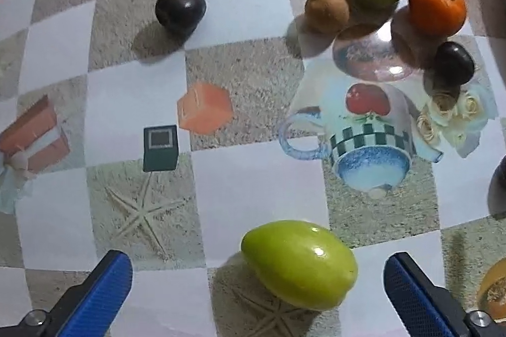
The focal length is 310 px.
What's the minimum gripper opening that fits around the green oval fruit seen at column 296, row 259? Answer: To grasp the green oval fruit seen at column 296, row 259, the gripper must open about 0.036 metres.
